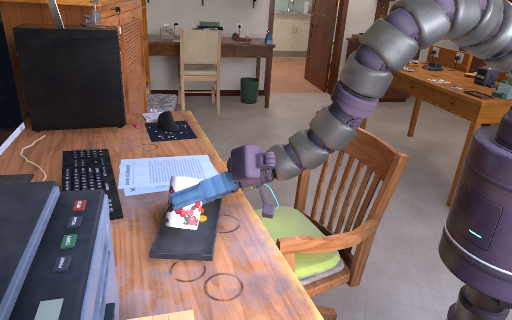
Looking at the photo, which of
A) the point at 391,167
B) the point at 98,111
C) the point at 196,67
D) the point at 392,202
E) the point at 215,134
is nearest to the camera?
the point at 391,167

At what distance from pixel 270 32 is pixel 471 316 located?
4416mm

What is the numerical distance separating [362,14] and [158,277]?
511.1 centimetres

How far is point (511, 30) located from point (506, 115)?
8.19 inches

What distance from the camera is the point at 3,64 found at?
1150mm

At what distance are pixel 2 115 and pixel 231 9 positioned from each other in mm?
3986

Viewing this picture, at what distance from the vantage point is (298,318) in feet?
2.34

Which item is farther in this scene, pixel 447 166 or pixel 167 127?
pixel 447 166

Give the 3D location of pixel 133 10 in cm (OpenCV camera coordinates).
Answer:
(-73.5, -89.7, 228.6)

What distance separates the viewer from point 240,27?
4778 millimetres

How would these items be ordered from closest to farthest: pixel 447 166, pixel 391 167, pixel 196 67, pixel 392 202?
pixel 391 167
pixel 392 202
pixel 447 166
pixel 196 67

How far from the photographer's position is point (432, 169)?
3.30 metres

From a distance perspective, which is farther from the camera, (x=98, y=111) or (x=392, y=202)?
(x=392, y=202)

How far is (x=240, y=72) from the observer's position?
5043 mm

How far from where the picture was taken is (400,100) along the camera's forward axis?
17.554ft

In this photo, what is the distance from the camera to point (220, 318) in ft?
2.31

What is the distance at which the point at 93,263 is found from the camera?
1.513 ft

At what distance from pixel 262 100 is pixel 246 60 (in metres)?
0.56

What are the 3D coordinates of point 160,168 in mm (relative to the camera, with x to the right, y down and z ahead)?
(-314, 28, 1252)

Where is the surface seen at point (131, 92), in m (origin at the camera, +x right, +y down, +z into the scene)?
(-0.763, -0.414, 2.334)

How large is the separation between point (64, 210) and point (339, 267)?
101.4cm

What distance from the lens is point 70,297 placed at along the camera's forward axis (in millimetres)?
401

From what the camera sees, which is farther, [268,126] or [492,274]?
[268,126]
